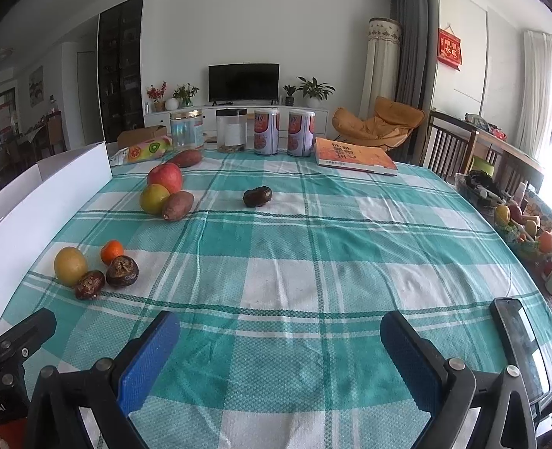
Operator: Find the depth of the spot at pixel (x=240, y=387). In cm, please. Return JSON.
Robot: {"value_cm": 15.0}
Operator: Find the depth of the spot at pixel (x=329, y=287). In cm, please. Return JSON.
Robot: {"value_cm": 24.2}
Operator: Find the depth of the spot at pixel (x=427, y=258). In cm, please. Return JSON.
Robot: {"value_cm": 28.5}
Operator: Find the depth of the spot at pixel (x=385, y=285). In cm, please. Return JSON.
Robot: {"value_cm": 24.6}
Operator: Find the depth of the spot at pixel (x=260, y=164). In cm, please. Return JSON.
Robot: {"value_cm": 53.7}
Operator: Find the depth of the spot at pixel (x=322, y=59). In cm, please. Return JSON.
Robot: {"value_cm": 233.7}
